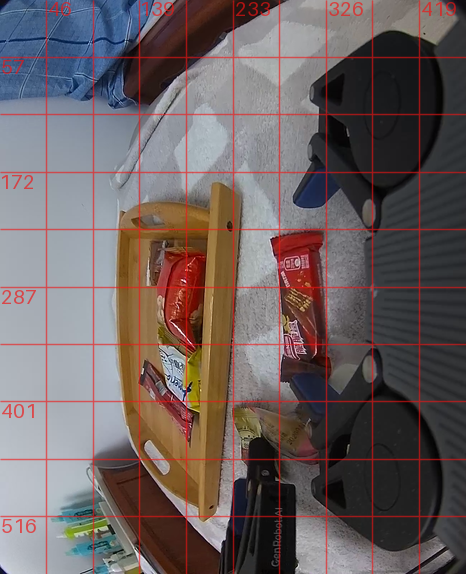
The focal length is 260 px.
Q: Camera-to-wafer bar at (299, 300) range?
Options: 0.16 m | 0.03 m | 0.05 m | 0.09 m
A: 0.16 m
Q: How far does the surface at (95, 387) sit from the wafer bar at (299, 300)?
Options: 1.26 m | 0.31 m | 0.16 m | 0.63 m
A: 0.63 m
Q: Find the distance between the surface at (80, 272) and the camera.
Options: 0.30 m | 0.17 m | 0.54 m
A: 0.54 m
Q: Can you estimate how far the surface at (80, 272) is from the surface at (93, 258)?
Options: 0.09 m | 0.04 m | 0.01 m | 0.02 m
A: 0.04 m
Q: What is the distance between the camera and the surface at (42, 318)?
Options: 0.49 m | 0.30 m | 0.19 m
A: 0.49 m
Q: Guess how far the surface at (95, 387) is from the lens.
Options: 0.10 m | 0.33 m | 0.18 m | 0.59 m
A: 0.59 m
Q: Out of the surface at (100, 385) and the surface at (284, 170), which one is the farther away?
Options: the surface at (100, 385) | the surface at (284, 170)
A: the surface at (100, 385)
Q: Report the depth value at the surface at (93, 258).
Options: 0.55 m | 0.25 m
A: 0.55 m
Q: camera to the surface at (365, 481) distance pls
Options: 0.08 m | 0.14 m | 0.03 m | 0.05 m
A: 0.05 m
